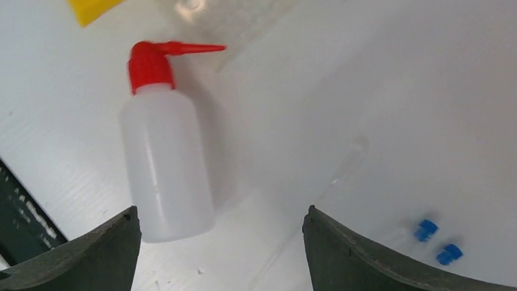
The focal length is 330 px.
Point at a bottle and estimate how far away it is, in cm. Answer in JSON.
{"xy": [159, 122], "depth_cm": 23.1}
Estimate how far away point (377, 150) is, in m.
0.279
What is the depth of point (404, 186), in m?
0.279
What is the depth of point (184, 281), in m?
0.278
